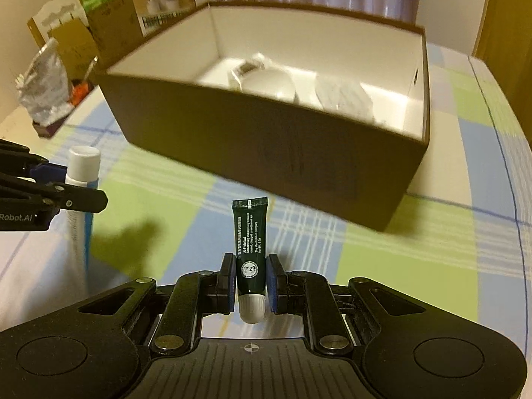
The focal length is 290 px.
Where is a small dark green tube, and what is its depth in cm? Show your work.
Pixel: (248, 212)
Endpoints: (236, 260), (265, 260)
Size in the image = 265 - 236 = 29 px
Real size ≈ 1.2 cm
Depth = focal length · real size / size in the image = 290 · 1.2 / 29 = 12.0 cm
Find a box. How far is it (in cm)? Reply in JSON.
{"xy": [171, 102], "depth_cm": 24.0}
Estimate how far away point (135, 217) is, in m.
0.282
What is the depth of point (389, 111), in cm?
33.8
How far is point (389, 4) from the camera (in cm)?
102.2
